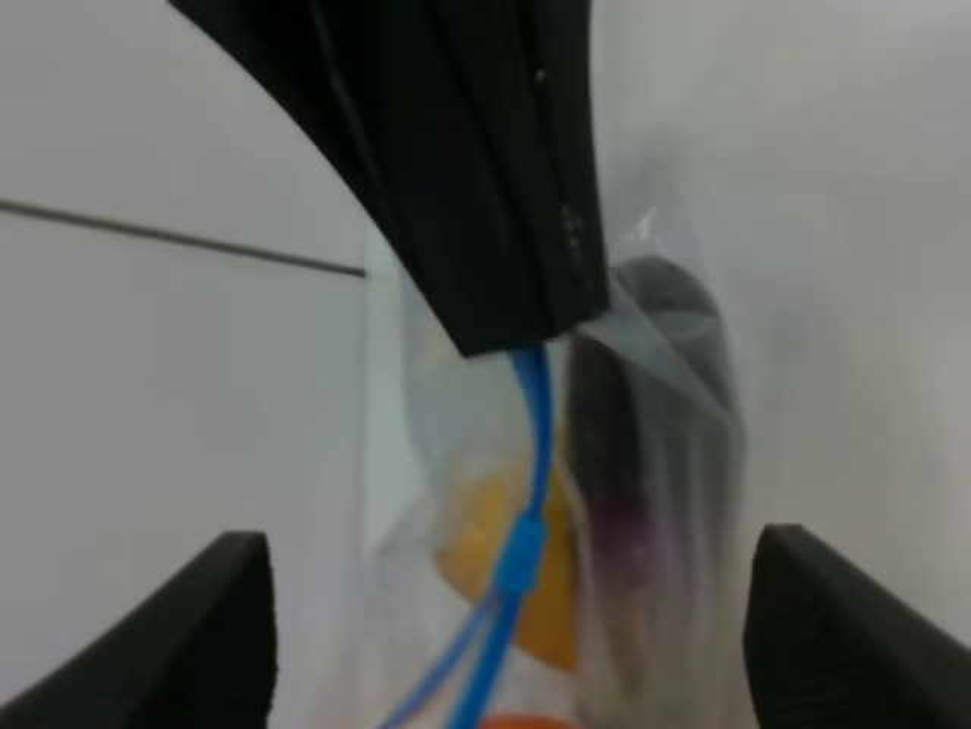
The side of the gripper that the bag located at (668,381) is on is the right.
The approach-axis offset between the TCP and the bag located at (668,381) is 5.2 inches.
